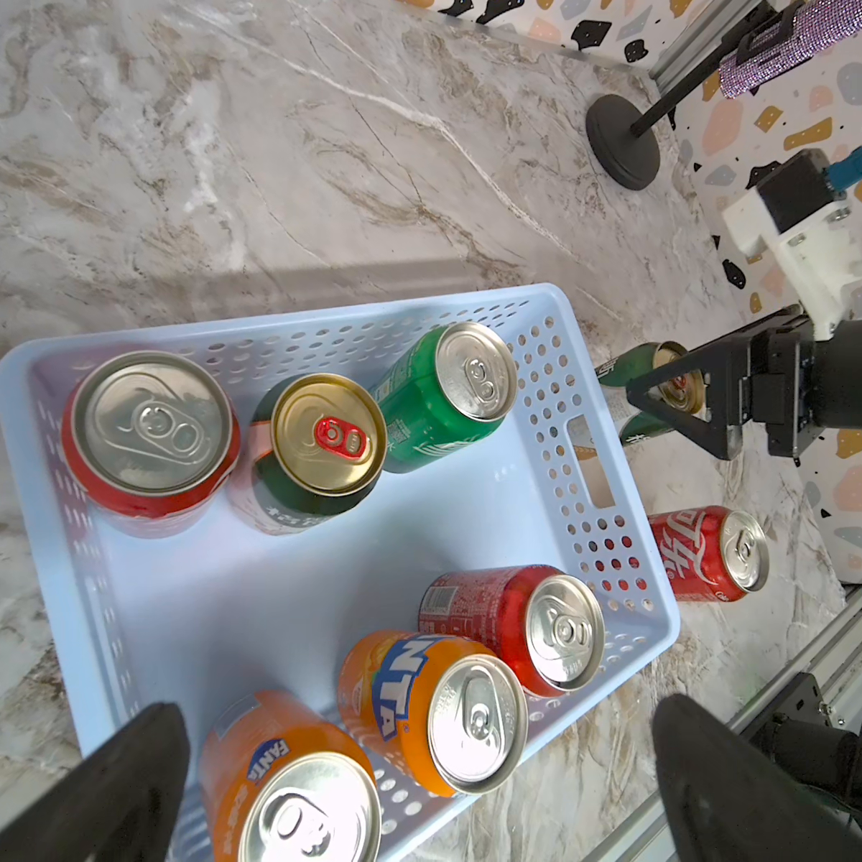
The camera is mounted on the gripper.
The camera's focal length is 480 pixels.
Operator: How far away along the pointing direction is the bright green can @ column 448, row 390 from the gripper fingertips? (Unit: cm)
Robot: 17.6 cm
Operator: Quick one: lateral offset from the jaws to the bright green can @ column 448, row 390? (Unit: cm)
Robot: Right: 1.6 cm
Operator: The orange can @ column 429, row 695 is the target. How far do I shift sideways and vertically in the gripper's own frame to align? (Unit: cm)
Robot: Right: 0.5 cm, down: 9.8 cm
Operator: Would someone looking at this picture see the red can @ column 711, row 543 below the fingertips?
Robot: Nope
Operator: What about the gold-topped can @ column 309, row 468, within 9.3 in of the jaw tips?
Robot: Yep
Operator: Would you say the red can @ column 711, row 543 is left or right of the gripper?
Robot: Right
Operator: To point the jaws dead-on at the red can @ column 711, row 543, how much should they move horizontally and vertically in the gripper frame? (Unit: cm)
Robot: Right: 20.3 cm, down: 11.8 cm
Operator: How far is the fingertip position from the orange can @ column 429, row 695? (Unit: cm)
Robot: 12.8 cm
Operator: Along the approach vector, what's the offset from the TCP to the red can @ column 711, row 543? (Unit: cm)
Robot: 20.9 cm
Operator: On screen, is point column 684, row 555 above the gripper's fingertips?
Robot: Yep
